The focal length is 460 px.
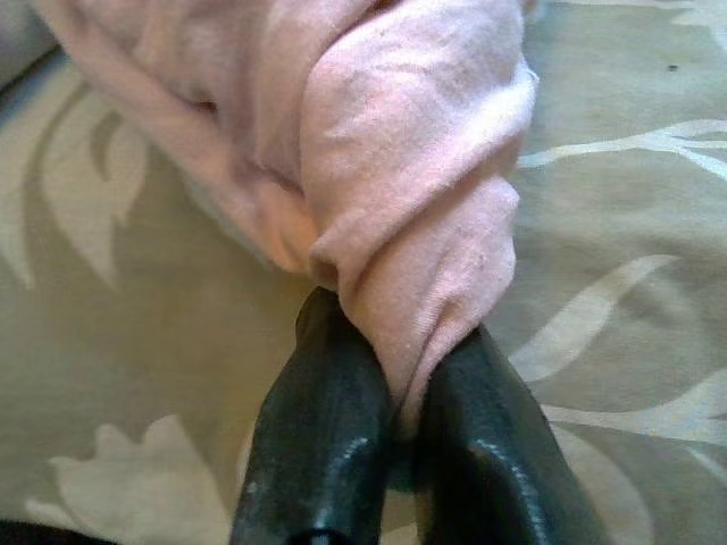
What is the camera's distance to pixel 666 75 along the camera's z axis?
0.129m

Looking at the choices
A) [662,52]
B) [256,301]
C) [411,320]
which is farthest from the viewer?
[662,52]

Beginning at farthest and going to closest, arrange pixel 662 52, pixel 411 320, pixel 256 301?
pixel 662 52, pixel 256 301, pixel 411 320

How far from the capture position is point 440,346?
0.206ft

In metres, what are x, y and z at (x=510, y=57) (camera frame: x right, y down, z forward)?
(0.029, -0.041, 0.087)

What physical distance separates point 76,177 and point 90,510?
3.60 inches

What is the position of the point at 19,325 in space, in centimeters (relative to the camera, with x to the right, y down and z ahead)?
(-8.7, 1.5, 11.5)

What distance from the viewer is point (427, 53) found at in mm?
70

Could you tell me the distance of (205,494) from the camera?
12.1cm

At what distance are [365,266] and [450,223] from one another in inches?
0.57

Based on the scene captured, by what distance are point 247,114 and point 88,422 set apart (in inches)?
3.57

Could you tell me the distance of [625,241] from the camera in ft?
0.374

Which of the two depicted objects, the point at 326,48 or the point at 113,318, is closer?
the point at 326,48

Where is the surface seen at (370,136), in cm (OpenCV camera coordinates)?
(0.1, -1.9, 6.5)

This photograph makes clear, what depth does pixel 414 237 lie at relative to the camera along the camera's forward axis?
0.064 metres

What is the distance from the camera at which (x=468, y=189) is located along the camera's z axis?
7.0cm

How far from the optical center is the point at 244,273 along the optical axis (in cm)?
11.0

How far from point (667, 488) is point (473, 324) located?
86mm

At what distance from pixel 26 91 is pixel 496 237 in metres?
0.127

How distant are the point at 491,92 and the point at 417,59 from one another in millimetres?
17

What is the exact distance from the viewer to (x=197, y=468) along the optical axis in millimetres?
119

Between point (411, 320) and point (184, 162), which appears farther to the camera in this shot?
point (184, 162)
